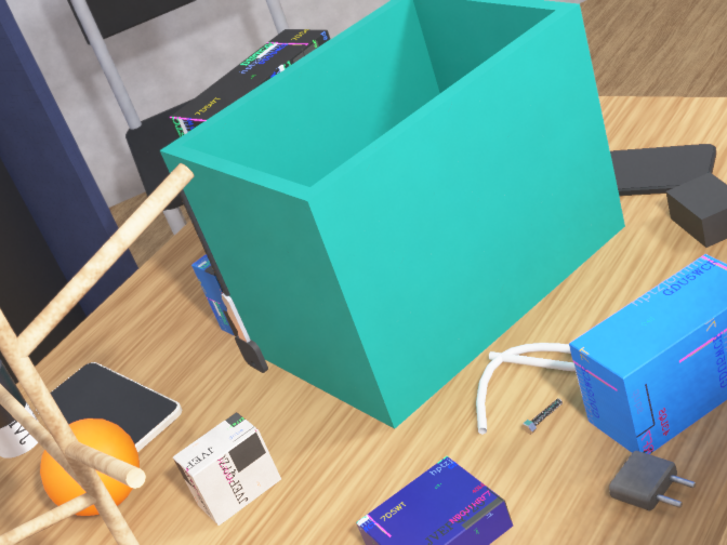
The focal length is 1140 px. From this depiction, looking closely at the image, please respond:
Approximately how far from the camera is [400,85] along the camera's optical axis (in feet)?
3.51

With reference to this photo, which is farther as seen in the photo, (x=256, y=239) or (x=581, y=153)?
(x=581, y=153)

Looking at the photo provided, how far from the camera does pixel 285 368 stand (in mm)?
1012

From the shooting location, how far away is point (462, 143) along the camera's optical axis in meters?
0.88

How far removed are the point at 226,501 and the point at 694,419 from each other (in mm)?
352

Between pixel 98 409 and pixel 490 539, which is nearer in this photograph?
pixel 490 539

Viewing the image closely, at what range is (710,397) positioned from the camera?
81.8 centimetres

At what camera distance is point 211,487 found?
861 millimetres

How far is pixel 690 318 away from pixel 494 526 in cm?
19.7

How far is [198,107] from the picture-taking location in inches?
41.73

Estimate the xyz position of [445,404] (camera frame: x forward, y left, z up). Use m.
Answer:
(0.915, -0.065, -0.106)

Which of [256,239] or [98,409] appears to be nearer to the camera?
[256,239]

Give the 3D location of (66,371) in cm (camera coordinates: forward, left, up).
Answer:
(112.0, 29.3, -9.8)

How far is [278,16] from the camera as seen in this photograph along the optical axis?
8.090ft

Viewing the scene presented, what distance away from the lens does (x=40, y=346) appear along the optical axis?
101.90 inches

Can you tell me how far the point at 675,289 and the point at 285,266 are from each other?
291 mm

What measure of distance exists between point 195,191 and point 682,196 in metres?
0.42
